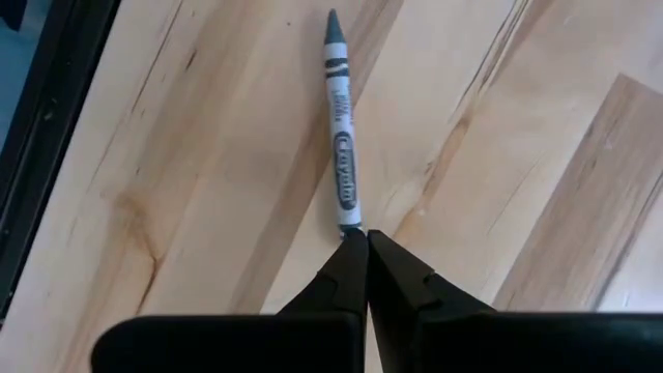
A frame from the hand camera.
[request] Tell me how far it is between the surface at (541, 124) and the grey crayon seen at (340, 155).
[A] 8 cm [B] 4 cm
[reply] A
[request] The surface at (276, 167) is how far from the camera?
[A] 13 cm [B] 21 cm
[reply] A
[request] Give me the direct distance from the surface at (161, 133) to the surface at (579, 217).
[A] 30 cm [B] 17 cm
[reply] B
[request] Length of the straight line joining the surface at (160, 133) and the surface at (480, 150)?
[A] 43 cm [B] 81 cm [C] 23 cm [D] 12 cm
[reply] D
[request] camera to the grey crayon seen at (340, 155) distance pls
[A] 12 cm [B] 19 cm [C] 30 cm
[reply] A
